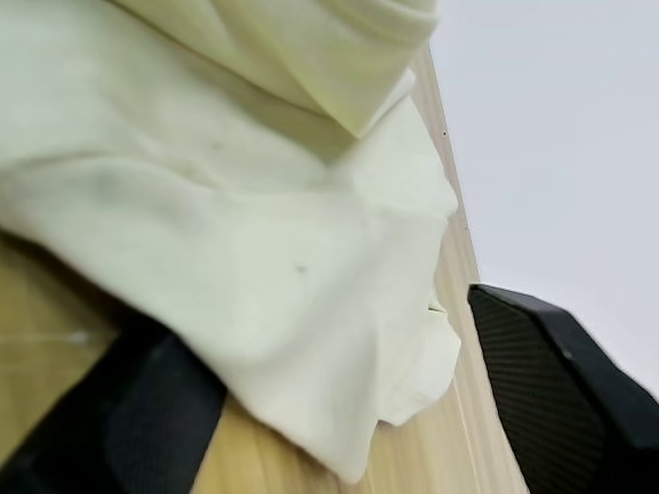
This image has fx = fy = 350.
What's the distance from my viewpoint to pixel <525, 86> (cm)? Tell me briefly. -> 53.6 centimetres.
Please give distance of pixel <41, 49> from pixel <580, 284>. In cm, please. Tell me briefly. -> The distance is about 60.4 centimetres.
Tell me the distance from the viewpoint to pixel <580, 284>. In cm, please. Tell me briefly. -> 49.8 centimetres, roughly.
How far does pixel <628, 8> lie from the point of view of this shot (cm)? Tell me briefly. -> Its depth is about 48.1 centimetres.
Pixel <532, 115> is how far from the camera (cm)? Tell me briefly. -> Around 53.1 centimetres.
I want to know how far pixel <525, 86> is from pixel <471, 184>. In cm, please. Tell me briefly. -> Around 15.7 centimetres.
